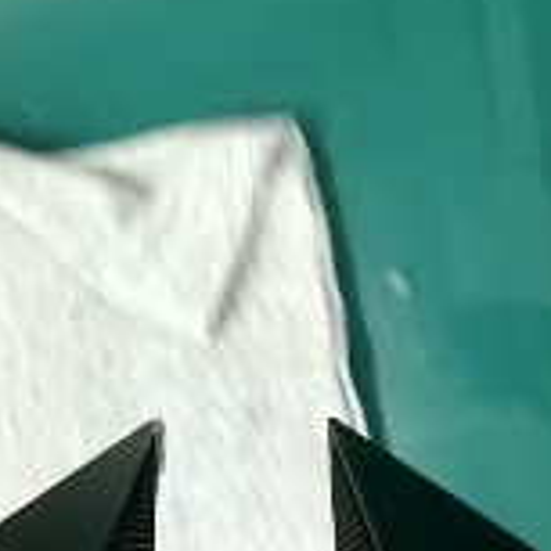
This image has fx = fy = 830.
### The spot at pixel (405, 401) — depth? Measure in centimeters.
~28.3 centimeters

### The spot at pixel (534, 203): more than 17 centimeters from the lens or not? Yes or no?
yes

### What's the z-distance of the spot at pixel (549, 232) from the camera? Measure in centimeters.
~26.5 centimeters

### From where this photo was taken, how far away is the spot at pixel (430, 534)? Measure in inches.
~4.5 inches

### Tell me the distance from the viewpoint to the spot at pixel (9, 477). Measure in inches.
~13.4 inches

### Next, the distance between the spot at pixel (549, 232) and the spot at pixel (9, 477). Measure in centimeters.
~23.3 centimeters

